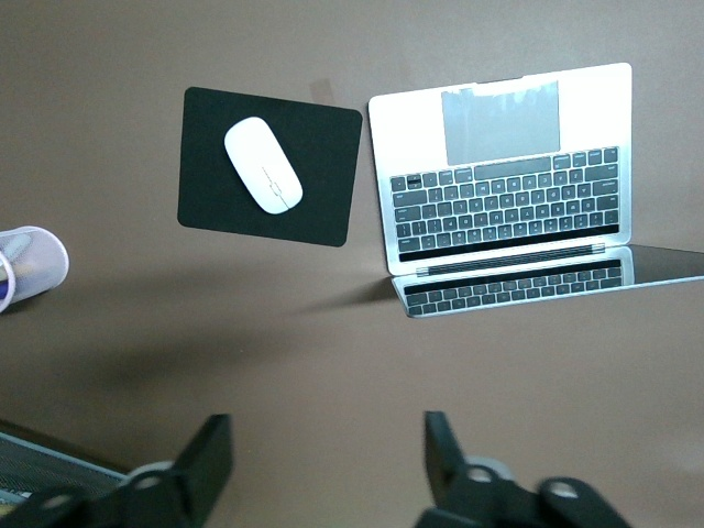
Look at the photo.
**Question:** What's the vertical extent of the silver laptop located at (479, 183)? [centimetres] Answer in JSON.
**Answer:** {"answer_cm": 12.5}

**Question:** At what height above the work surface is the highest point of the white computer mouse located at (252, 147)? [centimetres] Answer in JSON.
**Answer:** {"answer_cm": 2.3}

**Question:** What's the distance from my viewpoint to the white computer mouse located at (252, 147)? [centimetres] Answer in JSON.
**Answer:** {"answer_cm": 47.8}

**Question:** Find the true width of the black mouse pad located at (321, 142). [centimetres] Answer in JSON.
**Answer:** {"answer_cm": 20.4}

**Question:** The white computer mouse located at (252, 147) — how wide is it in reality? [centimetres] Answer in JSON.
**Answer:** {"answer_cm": 5.6}

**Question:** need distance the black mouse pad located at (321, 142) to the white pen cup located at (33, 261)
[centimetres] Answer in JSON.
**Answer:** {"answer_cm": 35.2}

